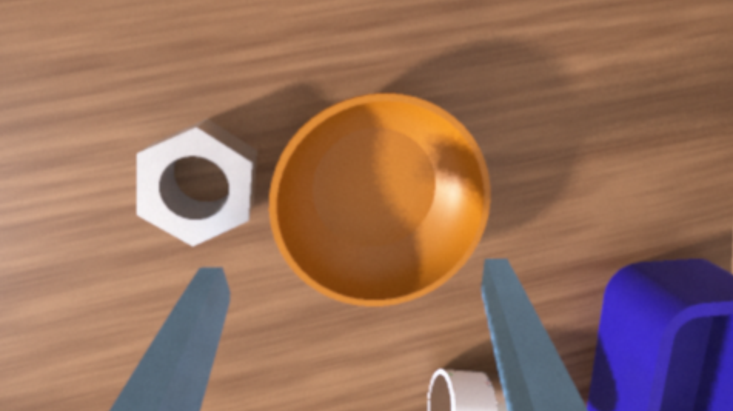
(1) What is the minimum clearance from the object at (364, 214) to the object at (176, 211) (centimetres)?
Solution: 0.7 cm
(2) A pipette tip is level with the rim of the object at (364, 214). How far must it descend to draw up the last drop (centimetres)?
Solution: 2.1 cm
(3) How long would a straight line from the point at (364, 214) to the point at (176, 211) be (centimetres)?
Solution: 7.3 cm
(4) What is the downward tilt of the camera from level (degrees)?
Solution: 69 degrees
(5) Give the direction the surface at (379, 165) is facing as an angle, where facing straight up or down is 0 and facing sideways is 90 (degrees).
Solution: 0 degrees
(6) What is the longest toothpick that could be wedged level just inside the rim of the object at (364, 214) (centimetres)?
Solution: 7.8 cm
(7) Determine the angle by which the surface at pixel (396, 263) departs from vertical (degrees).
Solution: 46 degrees
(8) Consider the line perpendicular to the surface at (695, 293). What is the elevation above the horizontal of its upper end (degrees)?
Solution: 0 degrees
